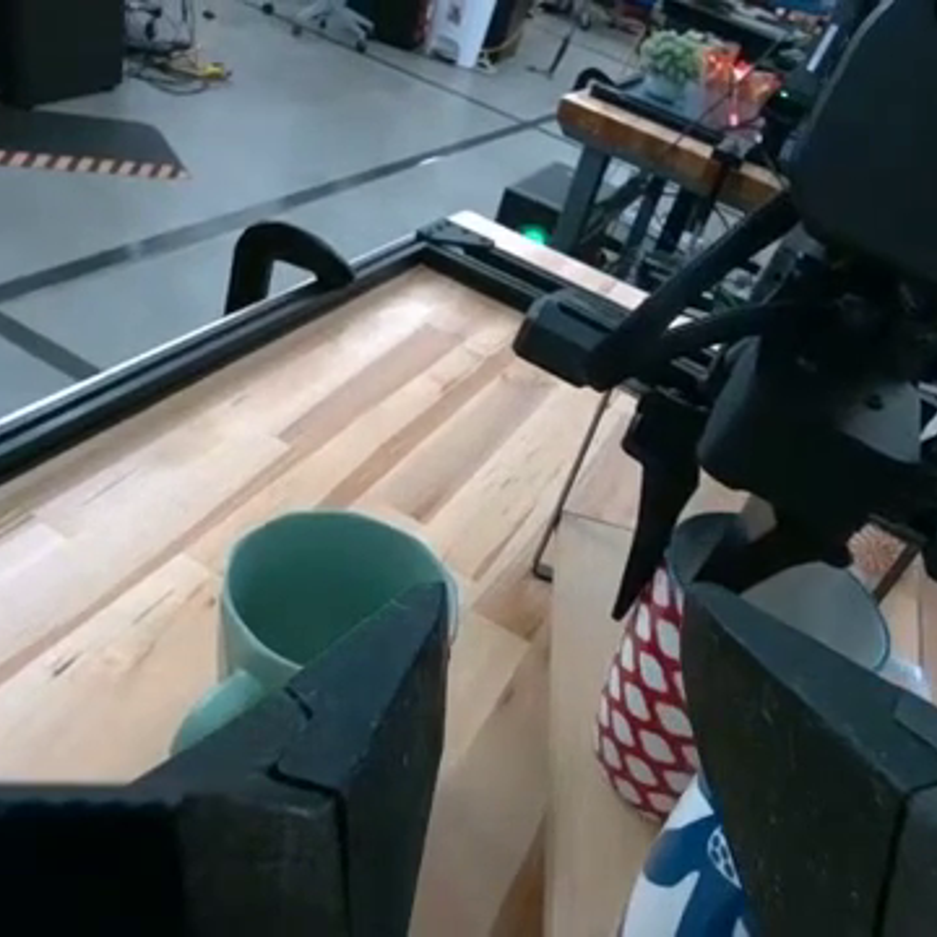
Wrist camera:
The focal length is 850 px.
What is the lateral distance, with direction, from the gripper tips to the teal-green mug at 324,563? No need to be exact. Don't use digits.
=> eighty-five millimetres to the left
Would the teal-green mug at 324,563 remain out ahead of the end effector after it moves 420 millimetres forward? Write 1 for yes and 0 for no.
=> 0
